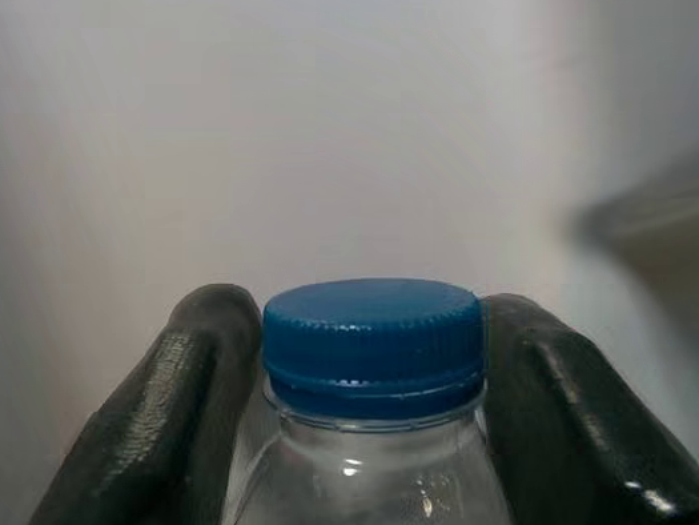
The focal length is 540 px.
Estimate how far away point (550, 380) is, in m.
0.068
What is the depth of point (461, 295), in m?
0.082
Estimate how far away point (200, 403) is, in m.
0.067
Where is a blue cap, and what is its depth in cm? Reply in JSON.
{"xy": [372, 343], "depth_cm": 6.9}
